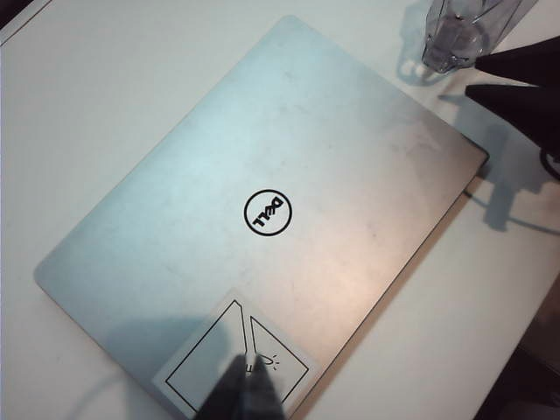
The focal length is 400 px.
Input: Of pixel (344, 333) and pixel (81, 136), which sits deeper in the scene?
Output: pixel (81, 136)
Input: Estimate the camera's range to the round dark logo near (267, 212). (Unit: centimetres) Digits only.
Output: 32.9
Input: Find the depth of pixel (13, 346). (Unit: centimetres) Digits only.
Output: 32.4
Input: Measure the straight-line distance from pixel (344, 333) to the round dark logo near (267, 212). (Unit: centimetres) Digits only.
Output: 11.4
